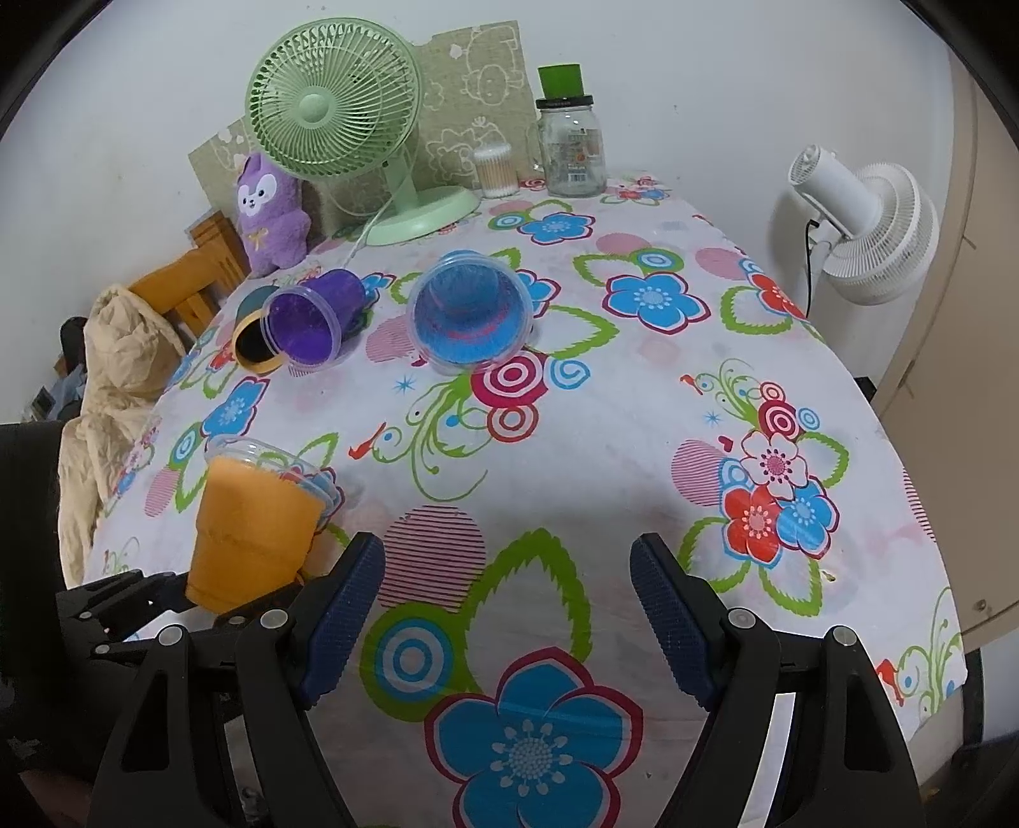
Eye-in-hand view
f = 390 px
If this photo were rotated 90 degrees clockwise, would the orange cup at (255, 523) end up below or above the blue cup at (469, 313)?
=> above
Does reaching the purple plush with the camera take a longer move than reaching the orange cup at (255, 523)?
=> yes
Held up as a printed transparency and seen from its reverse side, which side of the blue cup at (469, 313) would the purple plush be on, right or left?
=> right
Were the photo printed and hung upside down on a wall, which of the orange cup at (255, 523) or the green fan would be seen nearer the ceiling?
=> the orange cup
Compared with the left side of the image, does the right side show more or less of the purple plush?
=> less
